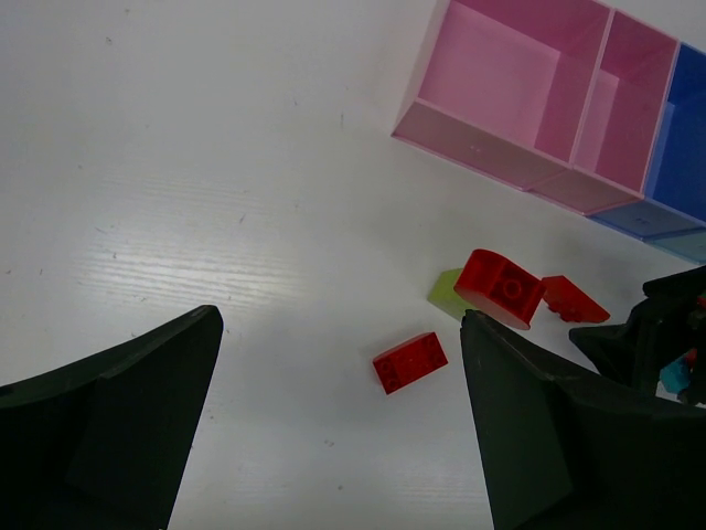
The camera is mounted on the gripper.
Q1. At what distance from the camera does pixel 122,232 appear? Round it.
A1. about 37 centimetres

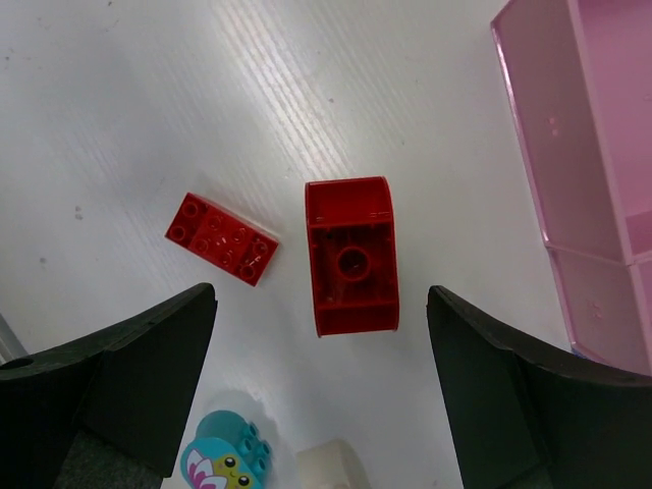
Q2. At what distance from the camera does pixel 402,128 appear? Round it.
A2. about 25 centimetres

